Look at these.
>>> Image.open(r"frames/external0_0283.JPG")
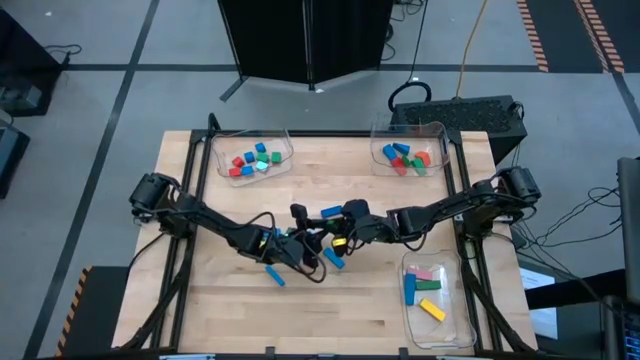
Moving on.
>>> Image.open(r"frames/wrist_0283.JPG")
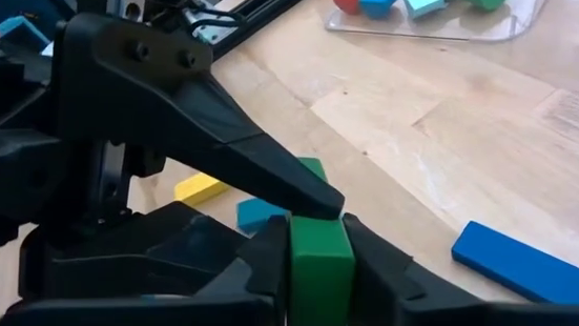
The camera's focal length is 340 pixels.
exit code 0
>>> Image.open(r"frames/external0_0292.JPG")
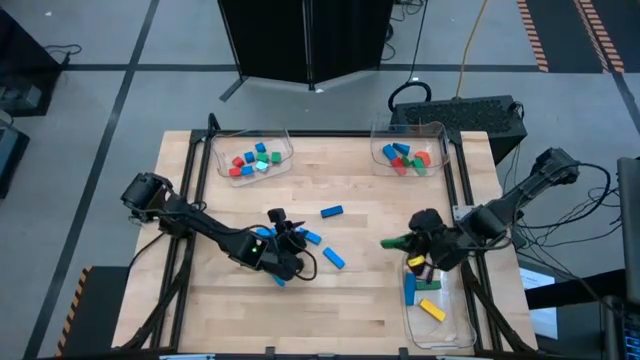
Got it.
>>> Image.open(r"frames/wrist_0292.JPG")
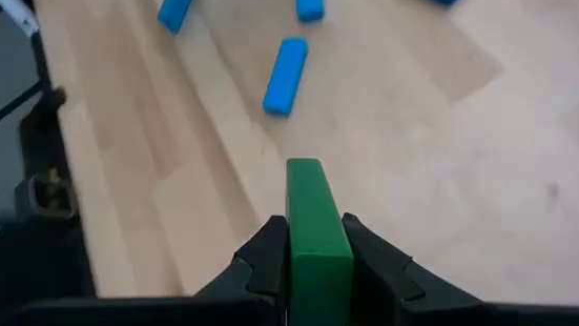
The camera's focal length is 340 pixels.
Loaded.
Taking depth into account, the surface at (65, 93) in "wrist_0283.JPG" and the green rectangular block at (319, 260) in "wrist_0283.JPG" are 3.2 in apart.
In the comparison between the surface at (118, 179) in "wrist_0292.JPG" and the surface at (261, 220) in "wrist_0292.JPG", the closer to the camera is the surface at (261, 220) in "wrist_0292.JPG".
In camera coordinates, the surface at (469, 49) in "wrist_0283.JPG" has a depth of 12.7 in.
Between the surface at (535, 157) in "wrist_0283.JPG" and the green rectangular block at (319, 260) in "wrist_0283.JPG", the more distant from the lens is the surface at (535, 157) in "wrist_0283.JPG".
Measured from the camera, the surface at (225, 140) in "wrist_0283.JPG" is 3.7 in away.
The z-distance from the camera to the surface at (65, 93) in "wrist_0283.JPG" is 3.6 in.
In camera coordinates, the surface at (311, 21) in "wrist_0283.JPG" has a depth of 18.3 in.
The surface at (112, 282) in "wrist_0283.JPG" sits 4.1 in from the camera.
